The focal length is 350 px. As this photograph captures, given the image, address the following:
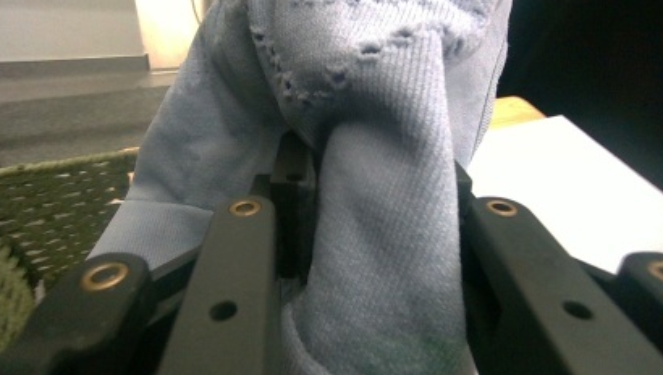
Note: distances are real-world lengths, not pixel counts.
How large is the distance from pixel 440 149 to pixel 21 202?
0.269 m

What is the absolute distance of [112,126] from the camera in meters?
1.264

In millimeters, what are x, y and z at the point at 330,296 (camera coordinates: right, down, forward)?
(0, 24, 75)

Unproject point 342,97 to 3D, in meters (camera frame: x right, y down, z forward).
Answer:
(0.002, -0.020, 0.079)

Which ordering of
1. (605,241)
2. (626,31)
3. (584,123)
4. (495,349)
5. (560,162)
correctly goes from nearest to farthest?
(495,349) → (605,241) → (560,162) → (626,31) → (584,123)

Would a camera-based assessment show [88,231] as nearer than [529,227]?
No

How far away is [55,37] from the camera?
1271 mm

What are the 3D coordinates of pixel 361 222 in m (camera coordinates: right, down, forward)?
(0.006, 0.008, 0.076)

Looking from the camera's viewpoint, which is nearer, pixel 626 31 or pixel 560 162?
pixel 560 162

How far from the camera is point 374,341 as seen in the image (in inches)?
2.84

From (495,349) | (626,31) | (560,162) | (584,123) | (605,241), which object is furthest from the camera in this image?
(584,123)

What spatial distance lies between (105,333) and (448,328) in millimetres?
61

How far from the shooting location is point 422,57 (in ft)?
0.245

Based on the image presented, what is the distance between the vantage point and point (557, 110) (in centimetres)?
140.0

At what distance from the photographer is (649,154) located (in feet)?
3.665

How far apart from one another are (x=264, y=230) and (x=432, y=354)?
0.140 ft

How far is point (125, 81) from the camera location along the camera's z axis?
144.5cm

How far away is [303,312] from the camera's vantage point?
8.0 cm

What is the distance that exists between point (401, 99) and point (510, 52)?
1.761m

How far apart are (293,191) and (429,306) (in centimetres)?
3.8

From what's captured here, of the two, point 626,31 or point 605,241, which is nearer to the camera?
point 605,241

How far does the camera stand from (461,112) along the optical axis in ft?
0.330

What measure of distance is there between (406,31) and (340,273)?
0.054 metres
